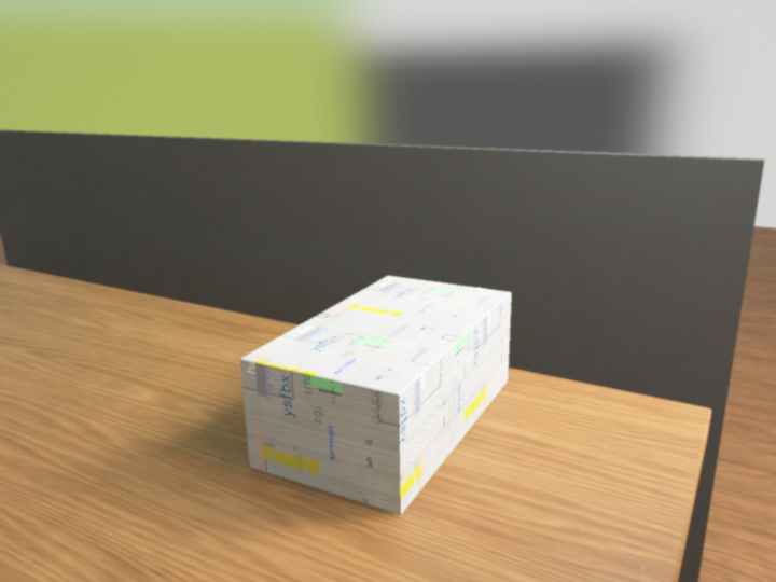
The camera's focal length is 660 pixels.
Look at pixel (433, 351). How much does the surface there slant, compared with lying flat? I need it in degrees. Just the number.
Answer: 0
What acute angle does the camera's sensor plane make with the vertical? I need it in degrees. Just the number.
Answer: 18
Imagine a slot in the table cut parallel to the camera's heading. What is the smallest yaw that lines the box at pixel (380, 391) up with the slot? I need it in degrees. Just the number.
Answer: 28
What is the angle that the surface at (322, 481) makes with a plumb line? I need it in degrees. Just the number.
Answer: 0
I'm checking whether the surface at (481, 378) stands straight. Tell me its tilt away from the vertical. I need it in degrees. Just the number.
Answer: 0
